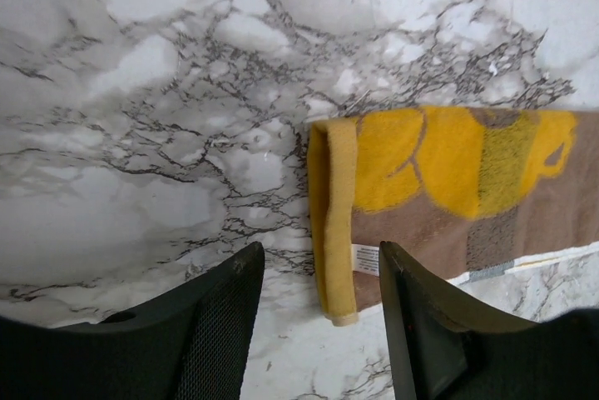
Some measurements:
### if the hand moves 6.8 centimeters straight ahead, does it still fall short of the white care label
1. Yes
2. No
2

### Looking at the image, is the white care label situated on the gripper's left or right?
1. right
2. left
1

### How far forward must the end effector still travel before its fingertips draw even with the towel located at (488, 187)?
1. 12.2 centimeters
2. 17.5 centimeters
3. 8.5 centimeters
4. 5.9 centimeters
3

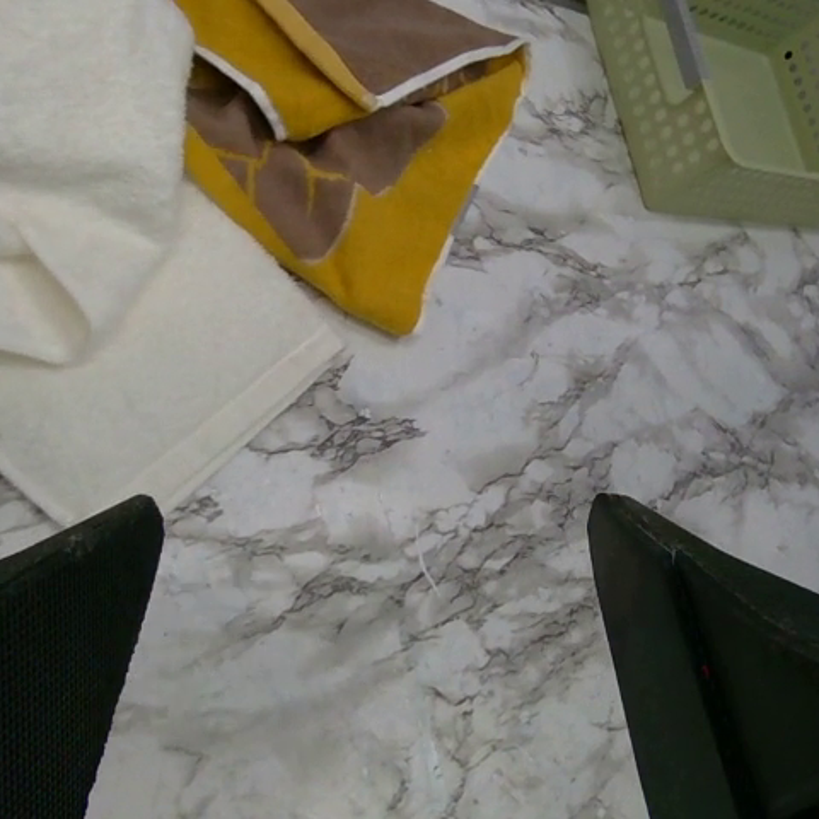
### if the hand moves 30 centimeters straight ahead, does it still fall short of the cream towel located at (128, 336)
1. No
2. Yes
1

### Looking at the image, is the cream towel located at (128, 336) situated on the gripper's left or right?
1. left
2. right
1

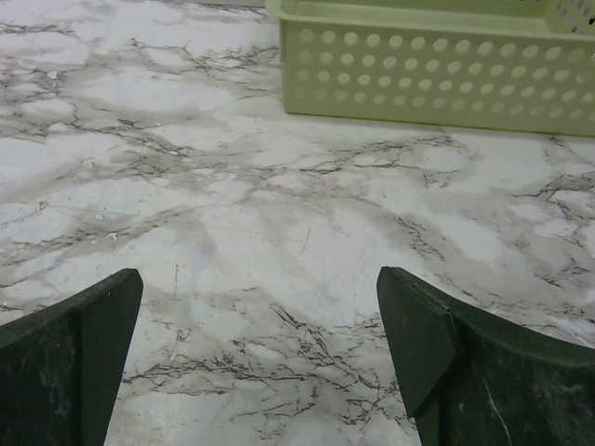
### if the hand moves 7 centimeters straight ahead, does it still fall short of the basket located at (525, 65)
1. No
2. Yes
2

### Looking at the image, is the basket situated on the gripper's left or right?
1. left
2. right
2

